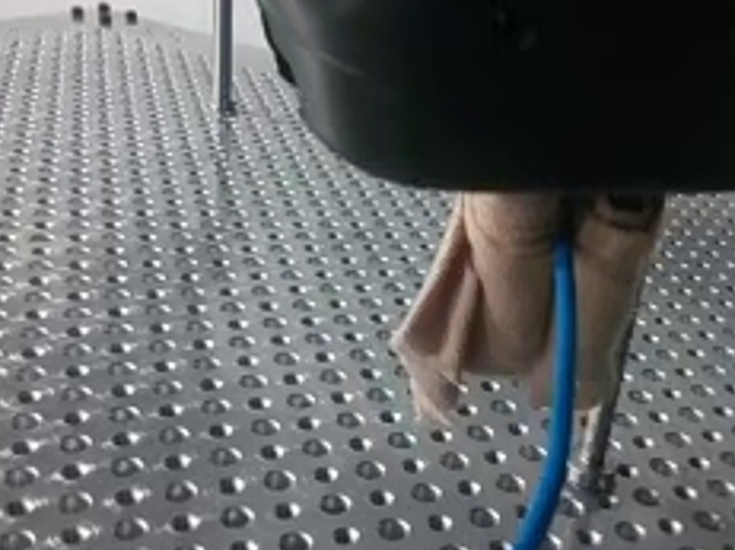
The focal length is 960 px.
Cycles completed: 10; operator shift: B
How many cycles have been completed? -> A total of 10 cycles have been completed.
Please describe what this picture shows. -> The picture shows a perforated metal surface with slim metal posts, beneath a large black object from which beige material and a blue cable hang down.
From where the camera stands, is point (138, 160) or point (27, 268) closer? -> point (27, 268)
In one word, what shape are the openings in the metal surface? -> Round
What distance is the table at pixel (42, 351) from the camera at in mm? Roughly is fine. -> 358 mm
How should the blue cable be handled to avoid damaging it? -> It should be moved gently, without sharp bending or hard pulling.
